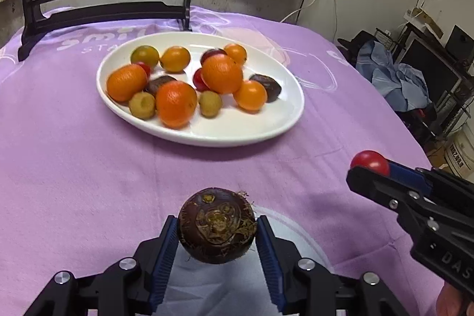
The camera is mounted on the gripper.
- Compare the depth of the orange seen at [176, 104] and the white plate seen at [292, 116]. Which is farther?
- The white plate, I'd say.
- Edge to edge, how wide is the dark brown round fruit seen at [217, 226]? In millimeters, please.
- It measures about 40 mm.
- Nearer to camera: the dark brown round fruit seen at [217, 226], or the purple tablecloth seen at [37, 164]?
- The dark brown round fruit is the nearer one.
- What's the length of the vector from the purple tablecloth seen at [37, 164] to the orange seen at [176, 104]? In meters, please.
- Approximately 0.149 m.
